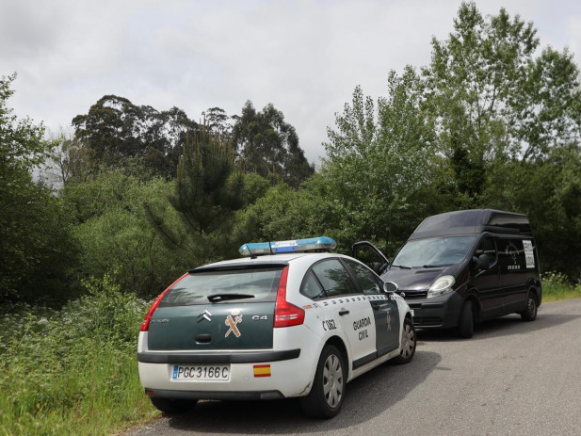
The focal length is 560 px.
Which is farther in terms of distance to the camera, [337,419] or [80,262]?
[80,262]

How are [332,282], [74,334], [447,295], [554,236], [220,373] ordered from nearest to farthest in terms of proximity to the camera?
[220,373] → [332,282] → [74,334] → [447,295] → [554,236]

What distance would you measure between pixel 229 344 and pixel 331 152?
21313 mm

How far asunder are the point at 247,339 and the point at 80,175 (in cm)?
4739

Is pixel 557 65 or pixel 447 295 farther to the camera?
pixel 557 65

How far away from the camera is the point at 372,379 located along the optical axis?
6874mm

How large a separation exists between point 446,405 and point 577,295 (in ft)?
61.8

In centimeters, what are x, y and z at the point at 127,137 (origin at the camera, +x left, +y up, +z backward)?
(1898, 933, -6562)

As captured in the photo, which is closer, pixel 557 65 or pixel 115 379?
pixel 115 379

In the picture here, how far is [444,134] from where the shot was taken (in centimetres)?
3166

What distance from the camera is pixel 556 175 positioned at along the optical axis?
31.8m

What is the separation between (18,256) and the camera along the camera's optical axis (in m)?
19.1

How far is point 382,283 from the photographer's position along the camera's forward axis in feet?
23.9

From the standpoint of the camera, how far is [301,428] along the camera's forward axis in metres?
4.96

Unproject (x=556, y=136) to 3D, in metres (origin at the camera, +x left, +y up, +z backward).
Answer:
(-16.77, 5.16, -34.83)

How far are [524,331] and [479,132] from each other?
22.4 metres

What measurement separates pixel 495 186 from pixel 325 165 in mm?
10199

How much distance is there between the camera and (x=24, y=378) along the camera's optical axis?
5.67 m

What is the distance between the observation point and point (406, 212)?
931 inches

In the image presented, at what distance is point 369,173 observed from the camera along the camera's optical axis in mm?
23947

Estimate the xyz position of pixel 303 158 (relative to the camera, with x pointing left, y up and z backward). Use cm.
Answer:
(-180, 808, -7610)

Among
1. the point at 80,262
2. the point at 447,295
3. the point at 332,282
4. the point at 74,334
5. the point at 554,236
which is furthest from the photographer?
the point at 554,236

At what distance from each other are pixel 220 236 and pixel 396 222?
7.51m
